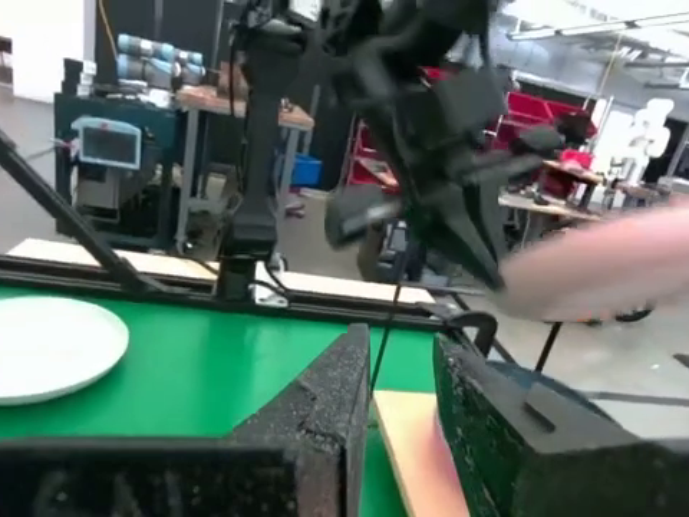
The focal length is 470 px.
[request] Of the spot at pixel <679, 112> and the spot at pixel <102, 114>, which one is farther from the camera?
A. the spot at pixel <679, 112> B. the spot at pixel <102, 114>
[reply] A
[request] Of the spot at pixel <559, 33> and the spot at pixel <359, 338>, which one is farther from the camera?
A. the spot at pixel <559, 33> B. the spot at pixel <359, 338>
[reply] A
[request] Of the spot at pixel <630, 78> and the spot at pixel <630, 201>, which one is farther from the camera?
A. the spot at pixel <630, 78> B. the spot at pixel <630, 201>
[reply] A
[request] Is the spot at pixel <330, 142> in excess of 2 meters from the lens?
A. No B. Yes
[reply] B
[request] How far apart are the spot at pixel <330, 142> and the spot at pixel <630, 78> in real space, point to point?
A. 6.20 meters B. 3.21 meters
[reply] B
